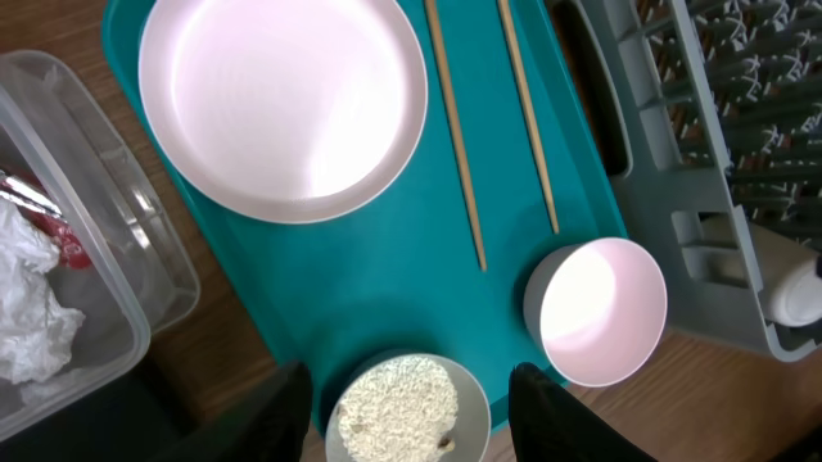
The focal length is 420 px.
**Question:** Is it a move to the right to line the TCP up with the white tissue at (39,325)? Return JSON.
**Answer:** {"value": false}

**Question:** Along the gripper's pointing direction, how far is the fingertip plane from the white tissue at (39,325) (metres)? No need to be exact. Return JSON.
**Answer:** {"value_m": 0.13}

